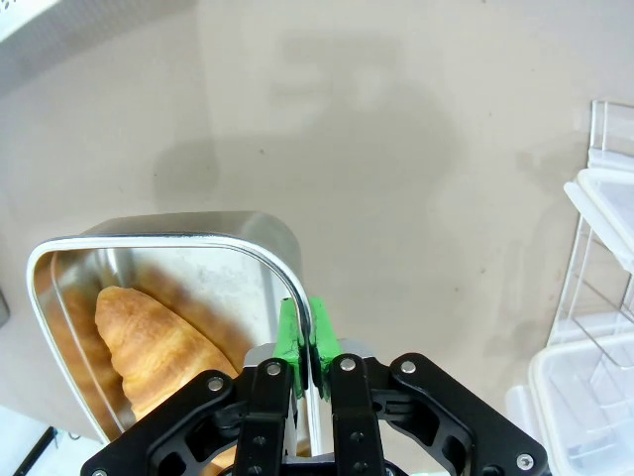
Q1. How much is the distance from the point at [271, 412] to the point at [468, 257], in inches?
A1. about 8.5 inches

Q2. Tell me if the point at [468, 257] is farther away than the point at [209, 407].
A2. yes

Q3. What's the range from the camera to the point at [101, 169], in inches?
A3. about 9.8 inches

